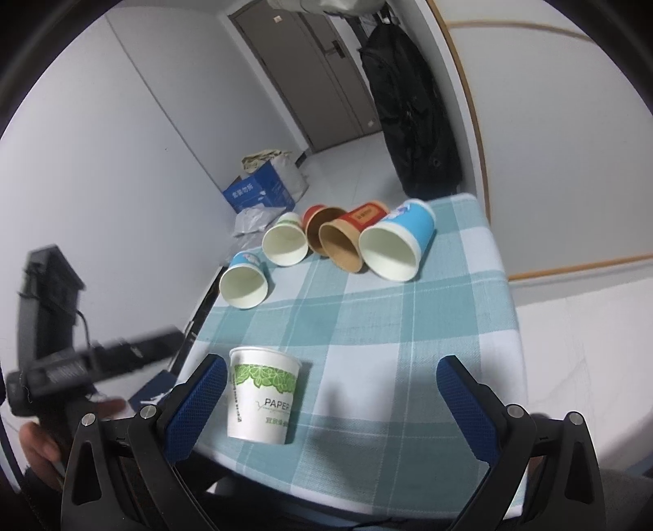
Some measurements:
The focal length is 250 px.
**Question:** How far from the camera would you say point (x=436, y=141) is?
A) 71 cm
B) 44 cm
**Answer:** B

**Question:** What's the z-distance of point (x=497, y=168) from the camera?
A) 47 cm
B) 33 cm
**Answer:** B

**Question:** Identify whichever of point (x=515, y=202) and point (x=339, y=353) lies farther from the camera.
A) point (x=339, y=353)
B) point (x=515, y=202)
**Answer:** B

**Question:** Please determine how far apart point (x=339, y=353) and point (x=207, y=367) are.
A) 8 cm
B) 17 cm
**Answer:** B

